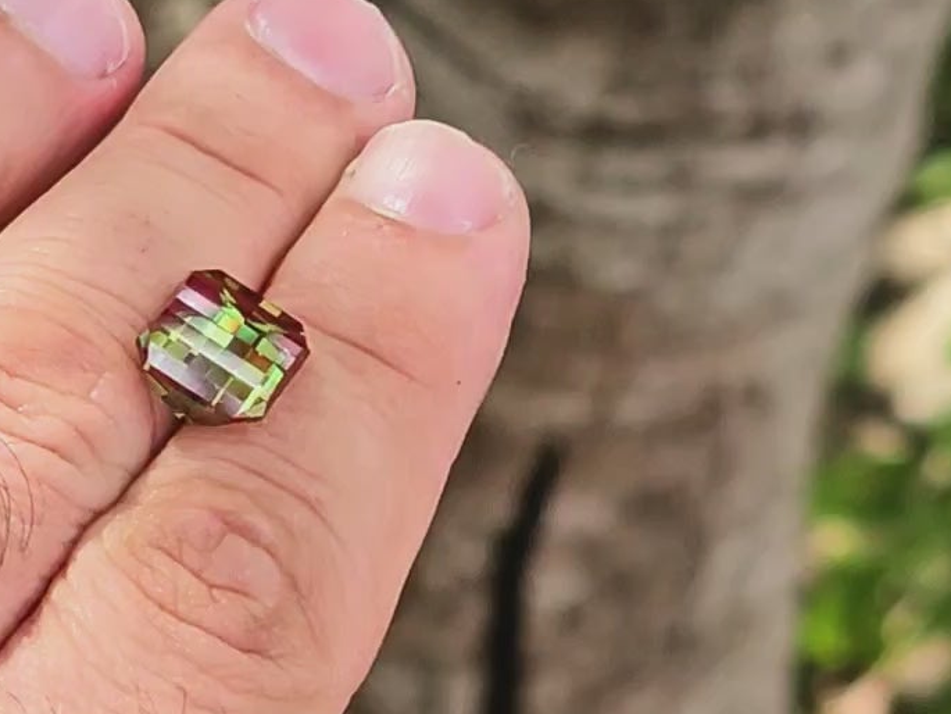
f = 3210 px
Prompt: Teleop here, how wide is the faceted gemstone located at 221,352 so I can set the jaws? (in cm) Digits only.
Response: 1.3

